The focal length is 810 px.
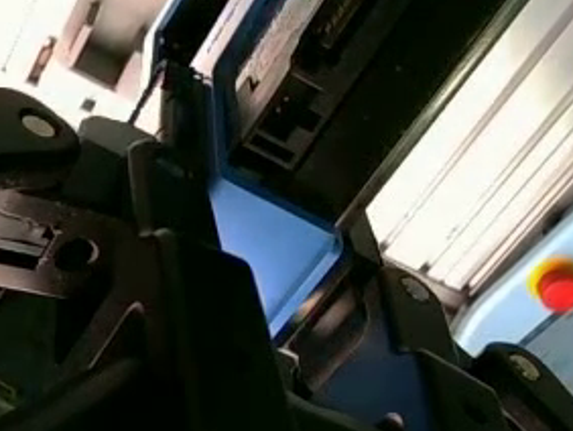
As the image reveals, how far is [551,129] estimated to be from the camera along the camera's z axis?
0.573 m

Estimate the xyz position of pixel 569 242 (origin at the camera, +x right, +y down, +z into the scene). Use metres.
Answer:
(0.192, 0.019, 0.578)

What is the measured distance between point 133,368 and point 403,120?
0.067 m

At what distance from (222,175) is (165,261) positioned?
40 mm

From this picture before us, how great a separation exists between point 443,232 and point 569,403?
0.489 m

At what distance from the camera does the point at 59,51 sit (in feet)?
1.616

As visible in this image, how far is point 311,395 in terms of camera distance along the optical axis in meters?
0.128

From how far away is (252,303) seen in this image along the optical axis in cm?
9.6

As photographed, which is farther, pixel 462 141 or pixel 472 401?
pixel 462 141

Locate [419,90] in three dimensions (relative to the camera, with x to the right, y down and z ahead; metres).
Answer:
(0.021, -0.020, 0.131)

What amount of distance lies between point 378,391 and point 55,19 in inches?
17.19

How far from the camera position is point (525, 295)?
600 millimetres

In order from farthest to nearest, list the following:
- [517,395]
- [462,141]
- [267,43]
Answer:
[462,141] > [267,43] > [517,395]

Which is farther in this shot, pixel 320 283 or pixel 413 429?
pixel 320 283

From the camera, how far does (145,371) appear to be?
8.6 cm

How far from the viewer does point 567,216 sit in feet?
1.897

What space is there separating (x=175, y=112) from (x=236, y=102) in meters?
0.012

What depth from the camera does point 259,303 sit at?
3.79 inches

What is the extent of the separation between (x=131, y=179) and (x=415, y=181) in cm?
48.3

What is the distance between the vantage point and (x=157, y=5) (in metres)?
0.488

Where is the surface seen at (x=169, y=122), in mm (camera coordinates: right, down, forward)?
(-21, -17, 144)

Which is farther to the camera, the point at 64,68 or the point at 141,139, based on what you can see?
the point at 64,68

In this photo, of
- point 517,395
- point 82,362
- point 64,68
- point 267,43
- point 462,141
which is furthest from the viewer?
point 462,141
